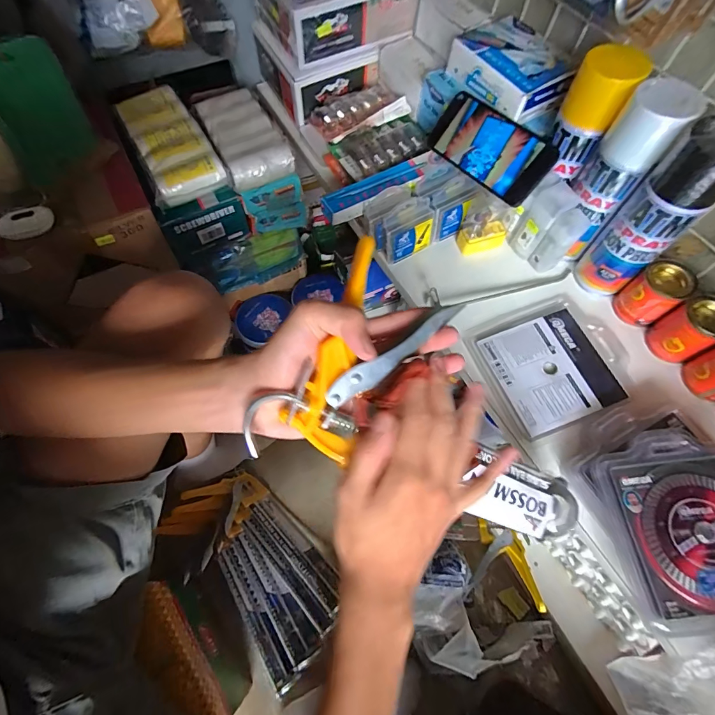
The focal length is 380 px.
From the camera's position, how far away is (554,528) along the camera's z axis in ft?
1.224

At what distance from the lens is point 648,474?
38.9 cm

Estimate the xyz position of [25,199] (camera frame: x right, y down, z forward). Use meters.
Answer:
(-0.409, -0.194, 0.455)

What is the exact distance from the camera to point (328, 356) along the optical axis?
265mm

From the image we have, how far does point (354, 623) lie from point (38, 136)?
62.9 centimetres

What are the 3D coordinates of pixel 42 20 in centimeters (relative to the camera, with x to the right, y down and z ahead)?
(-43.9, -46.8, 52.1)

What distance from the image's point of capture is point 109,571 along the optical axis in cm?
36.7

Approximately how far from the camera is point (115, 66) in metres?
0.617

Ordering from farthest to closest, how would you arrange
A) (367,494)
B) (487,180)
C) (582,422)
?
(487,180), (582,422), (367,494)

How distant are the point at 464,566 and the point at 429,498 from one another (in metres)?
0.429

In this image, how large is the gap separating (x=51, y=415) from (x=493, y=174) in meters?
0.534

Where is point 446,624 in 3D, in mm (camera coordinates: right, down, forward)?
(134, 403, 564)

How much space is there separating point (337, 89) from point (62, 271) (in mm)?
498

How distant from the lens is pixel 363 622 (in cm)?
24.5

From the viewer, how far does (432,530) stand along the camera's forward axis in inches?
10.23

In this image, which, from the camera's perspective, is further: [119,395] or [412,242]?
[412,242]

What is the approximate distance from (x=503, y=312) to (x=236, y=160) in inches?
16.58

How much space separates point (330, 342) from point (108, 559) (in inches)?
12.83

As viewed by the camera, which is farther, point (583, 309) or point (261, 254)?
point (261, 254)

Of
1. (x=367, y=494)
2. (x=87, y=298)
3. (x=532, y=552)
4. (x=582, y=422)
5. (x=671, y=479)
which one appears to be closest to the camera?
(x=367, y=494)

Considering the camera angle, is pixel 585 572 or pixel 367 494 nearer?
pixel 367 494

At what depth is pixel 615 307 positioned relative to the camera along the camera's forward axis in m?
0.518

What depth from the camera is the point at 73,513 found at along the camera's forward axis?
0.335m
